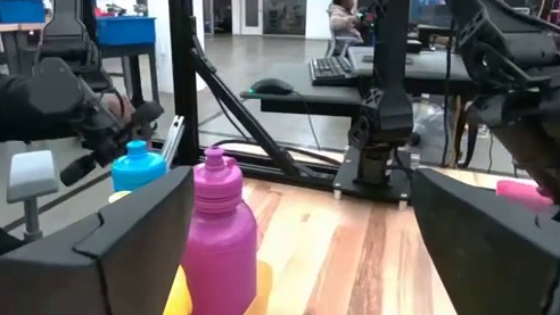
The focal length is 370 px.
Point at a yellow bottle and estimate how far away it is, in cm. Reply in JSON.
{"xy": [179, 307], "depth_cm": 25.6}
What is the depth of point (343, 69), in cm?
123.5
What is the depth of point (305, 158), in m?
0.780
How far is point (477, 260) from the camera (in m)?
0.078
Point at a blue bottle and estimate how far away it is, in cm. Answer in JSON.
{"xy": [140, 167], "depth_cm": 32.5}
